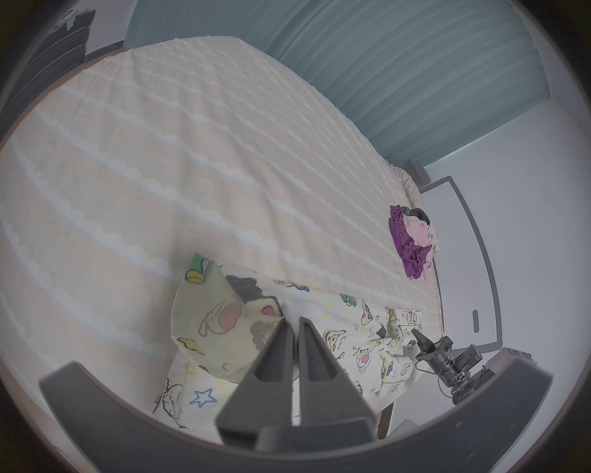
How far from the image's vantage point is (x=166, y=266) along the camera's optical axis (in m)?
0.135

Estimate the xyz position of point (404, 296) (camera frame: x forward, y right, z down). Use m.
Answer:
(0.468, 0.377, 0.207)

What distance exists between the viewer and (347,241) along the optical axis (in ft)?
1.134

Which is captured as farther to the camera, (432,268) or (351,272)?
(432,268)

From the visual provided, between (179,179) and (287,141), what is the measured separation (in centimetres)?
26.2

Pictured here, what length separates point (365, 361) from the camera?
0.796 feet

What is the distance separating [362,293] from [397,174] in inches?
50.38

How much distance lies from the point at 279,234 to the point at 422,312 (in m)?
0.789

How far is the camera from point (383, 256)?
1.453 ft

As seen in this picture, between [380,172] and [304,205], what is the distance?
0.773 m

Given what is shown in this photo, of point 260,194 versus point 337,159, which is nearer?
point 260,194

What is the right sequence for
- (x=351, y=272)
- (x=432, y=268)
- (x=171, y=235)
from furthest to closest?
(x=432, y=268) > (x=351, y=272) > (x=171, y=235)

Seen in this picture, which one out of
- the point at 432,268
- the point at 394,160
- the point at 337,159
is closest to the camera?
the point at 337,159

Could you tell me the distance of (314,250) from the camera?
0.272 meters

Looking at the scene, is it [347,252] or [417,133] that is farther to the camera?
[417,133]

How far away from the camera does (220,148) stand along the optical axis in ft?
0.721

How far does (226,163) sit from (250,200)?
0.071 metres

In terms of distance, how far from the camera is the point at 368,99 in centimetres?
96.1

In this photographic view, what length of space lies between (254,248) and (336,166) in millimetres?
381

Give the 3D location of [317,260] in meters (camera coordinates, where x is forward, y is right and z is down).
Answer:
(0.268, 0.037, 0.040)

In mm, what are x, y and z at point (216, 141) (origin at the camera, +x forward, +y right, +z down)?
(220, -126, -155)

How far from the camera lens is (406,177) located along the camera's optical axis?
1.121 meters

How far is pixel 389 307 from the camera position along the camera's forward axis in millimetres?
376
